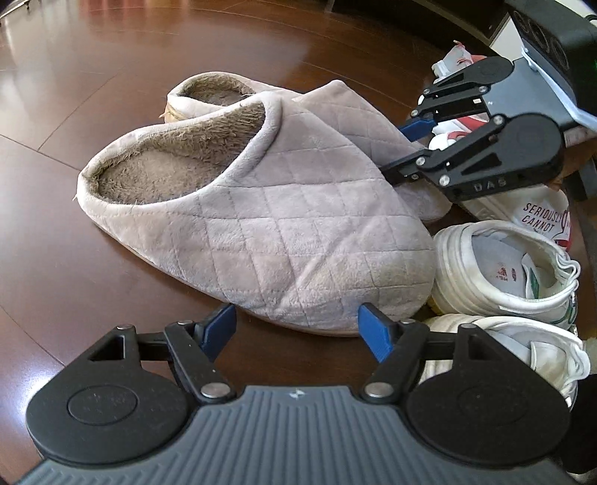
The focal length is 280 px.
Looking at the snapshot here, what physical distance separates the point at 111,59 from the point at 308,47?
1.009ft

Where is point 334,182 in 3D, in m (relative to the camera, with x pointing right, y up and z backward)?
(0.021, 0.040, -0.169)

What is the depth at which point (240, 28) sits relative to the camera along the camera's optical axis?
13.90 inches

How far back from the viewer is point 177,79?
0.266 m

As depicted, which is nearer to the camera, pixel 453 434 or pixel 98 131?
pixel 453 434

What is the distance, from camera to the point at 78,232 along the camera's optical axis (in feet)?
0.563

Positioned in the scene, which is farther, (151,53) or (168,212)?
(151,53)

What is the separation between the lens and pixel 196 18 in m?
0.354

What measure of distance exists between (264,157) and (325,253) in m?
0.068

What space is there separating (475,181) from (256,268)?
13.9 centimetres

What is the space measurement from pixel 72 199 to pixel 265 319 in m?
0.196

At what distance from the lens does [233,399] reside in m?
0.061

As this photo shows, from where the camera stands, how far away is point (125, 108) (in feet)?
0.761

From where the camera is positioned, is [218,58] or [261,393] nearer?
[261,393]

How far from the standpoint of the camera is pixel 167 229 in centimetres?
15.4

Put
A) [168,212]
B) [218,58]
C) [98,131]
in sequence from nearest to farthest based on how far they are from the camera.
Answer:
[168,212] → [98,131] → [218,58]

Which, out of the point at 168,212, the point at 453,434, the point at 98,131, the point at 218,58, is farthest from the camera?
the point at 218,58

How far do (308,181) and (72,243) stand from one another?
189 mm

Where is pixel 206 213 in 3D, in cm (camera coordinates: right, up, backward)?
(-5.5, 2.0, -15.6)

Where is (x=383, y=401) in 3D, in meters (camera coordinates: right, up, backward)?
(0.020, -0.038, -0.059)

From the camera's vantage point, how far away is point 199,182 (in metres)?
0.190

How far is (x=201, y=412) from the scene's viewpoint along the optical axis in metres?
0.053

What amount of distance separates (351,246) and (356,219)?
17mm
